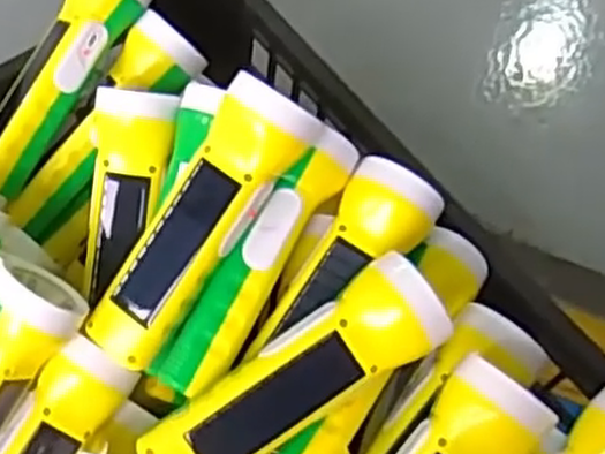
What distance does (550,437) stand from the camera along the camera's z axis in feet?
1.51

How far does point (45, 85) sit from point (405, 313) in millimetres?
267

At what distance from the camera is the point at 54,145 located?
55.7 cm

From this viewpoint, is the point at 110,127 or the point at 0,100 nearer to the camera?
the point at 110,127

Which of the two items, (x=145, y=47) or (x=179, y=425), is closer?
(x=179, y=425)

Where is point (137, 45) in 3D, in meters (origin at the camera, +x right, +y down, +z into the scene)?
(-0.106, -0.117, 0.553)

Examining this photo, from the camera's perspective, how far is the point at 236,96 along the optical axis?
0.46 metres

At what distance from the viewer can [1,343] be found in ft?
1.44

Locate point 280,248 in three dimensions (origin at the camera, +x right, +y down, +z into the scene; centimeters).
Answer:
(-1.2, 1.2, 48.3)

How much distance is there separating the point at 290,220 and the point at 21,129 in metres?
0.19

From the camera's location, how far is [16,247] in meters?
0.53

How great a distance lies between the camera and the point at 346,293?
1.511 feet

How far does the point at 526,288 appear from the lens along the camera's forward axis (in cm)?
52.6

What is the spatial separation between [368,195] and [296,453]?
0.483 feet

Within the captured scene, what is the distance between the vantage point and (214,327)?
47.1cm

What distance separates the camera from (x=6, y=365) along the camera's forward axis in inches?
17.36

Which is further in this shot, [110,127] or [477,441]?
[110,127]

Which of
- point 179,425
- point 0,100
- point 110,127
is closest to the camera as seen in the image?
point 179,425

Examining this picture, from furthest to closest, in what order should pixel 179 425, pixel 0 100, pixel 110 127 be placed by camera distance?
pixel 0 100 > pixel 110 127 > pixel 179 425

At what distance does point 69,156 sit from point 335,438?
24.8cm

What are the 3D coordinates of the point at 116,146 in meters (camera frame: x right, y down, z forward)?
(-0.111, -0.048, 0.515)

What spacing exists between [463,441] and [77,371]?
0.20 m

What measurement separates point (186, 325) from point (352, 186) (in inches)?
4.83
